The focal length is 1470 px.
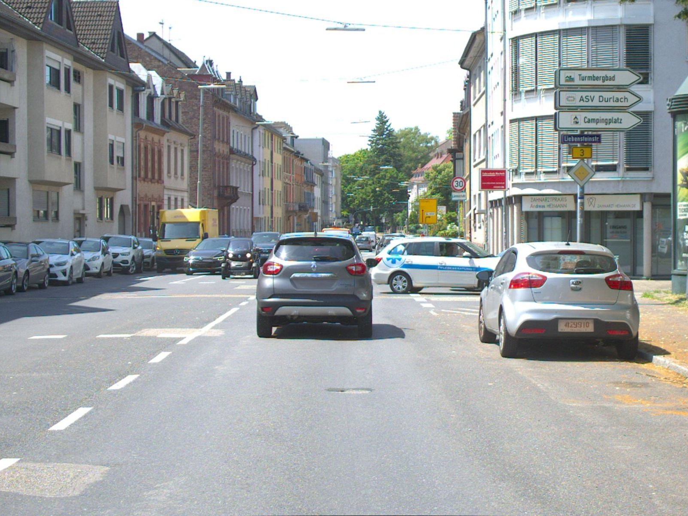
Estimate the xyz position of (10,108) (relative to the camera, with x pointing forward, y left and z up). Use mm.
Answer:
(58770, 13247, 5922)

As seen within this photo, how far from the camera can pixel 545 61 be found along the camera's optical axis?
4910 cm

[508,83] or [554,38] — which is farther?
[508,83]

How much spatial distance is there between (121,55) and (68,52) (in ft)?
33.4

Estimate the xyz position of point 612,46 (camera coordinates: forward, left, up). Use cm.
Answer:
(4721, -864, 674)

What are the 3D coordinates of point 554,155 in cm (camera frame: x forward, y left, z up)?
(4871, -699, 338)

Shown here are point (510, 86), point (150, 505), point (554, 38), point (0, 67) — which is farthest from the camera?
point (510, 86)

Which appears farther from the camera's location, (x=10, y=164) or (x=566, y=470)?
(x=10, y=164)

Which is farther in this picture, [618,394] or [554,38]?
[554,38]

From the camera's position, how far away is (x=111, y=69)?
7222 centimetres

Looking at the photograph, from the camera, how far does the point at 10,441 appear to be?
433 inches

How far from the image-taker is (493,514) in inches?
319

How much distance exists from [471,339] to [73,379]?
8.18 metres

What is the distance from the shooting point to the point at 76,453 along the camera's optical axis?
10287 mm

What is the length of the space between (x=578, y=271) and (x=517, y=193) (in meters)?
34.9

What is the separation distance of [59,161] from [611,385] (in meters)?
48.2

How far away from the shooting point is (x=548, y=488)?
9.01 m

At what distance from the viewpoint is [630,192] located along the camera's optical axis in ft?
156

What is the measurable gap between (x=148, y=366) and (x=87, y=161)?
163 feet

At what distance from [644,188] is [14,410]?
120 feet

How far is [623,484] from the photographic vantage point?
9269 millimetres

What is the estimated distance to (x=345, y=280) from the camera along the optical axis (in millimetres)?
21296

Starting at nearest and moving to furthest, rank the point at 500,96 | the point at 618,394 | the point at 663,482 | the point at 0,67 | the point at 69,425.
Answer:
the point at 663,482 → the point at 69,425 → the point at 618,394 → the point at 0,67 → the point at 500,96
